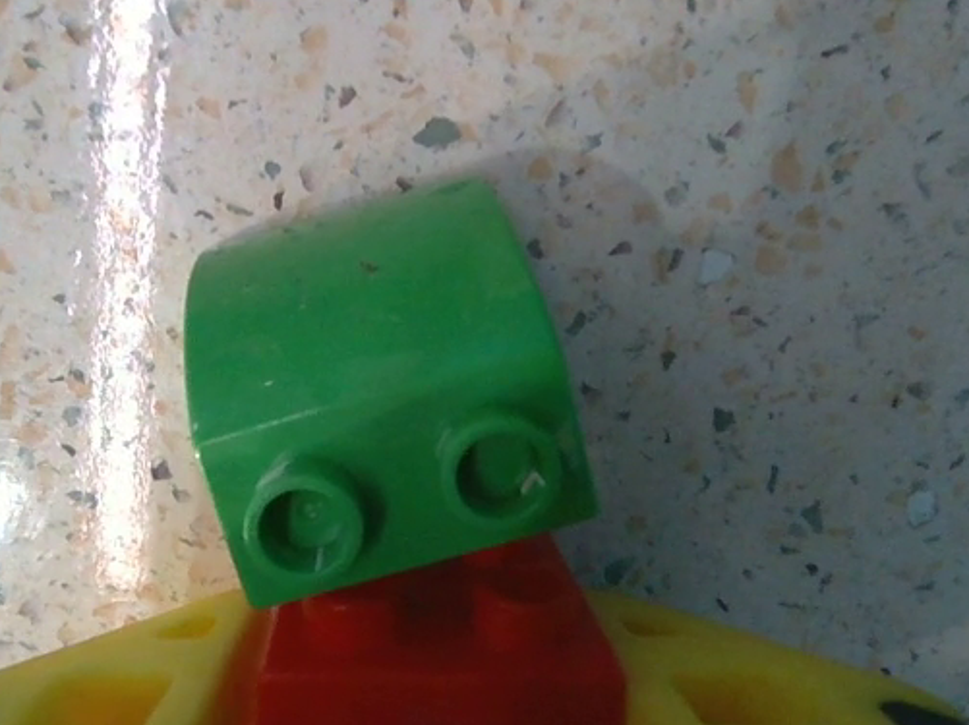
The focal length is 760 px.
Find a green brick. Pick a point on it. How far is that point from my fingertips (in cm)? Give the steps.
Where the fingertips would meet: pixel (414, 627), depth: about 9.3 cm
Green brick: pixel (385, 416), depth: about 6.2 cm
Forward = object depth - fingertip depth = 6.2 - 9.3 = -3.1 cm
Right of the fingertips: about -0.3 cm
Down from the fingertips: about -2.9 cm
Total distance = sqrt(forward^2 + right^2 + down^2) = sqrt((-3.1)^2 + (-0.3)^2 + (-2.9)^2) = 4.3 cm
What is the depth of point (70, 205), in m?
0.087
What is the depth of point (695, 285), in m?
0.090
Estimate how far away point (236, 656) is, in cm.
7.4
